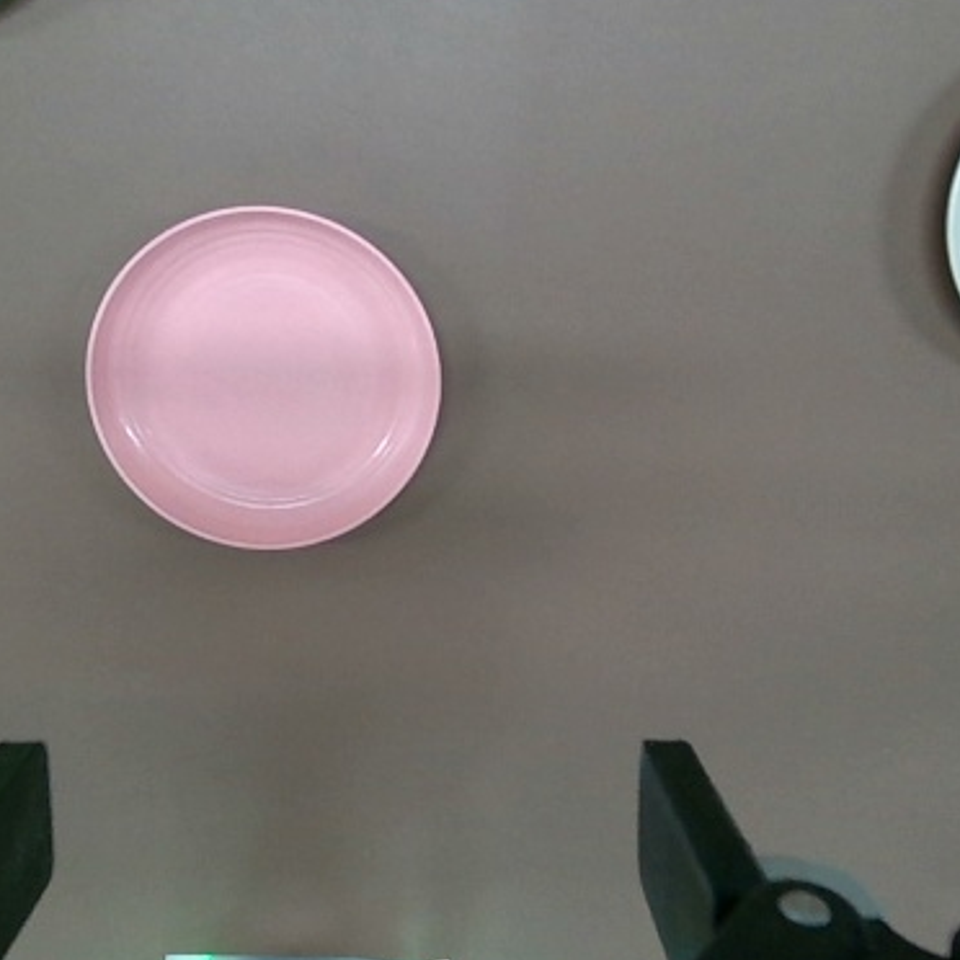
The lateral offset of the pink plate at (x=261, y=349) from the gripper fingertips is 0.076 metres to the left.
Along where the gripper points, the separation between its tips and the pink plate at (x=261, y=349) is 0.419 metres.
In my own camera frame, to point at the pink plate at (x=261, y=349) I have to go up.
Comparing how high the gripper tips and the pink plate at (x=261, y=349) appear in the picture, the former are lower.
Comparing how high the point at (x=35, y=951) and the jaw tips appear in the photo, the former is lower.
